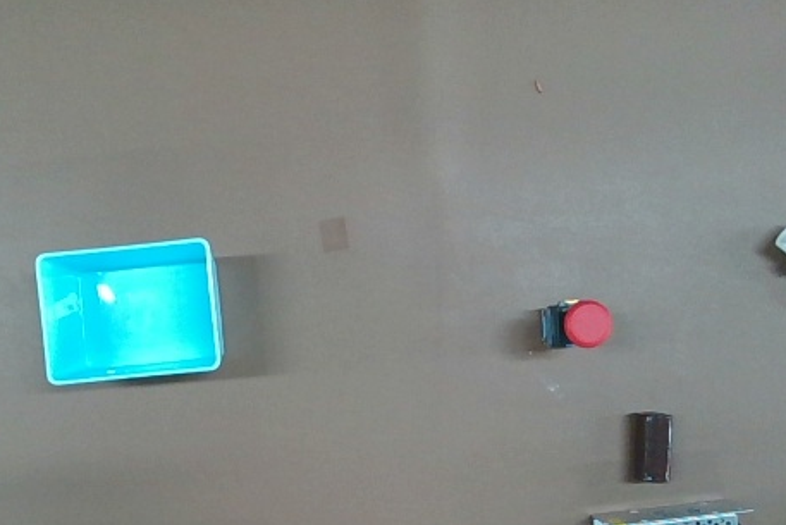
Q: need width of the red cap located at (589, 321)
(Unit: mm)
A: Approx. 38 mm
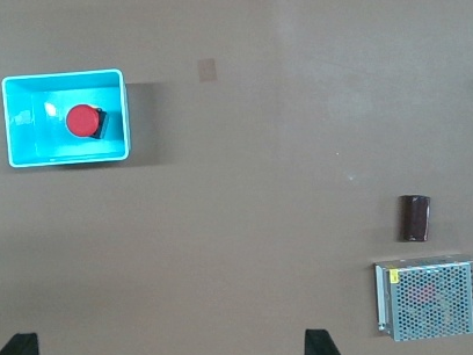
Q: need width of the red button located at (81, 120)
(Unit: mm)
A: Approx. 38 mm
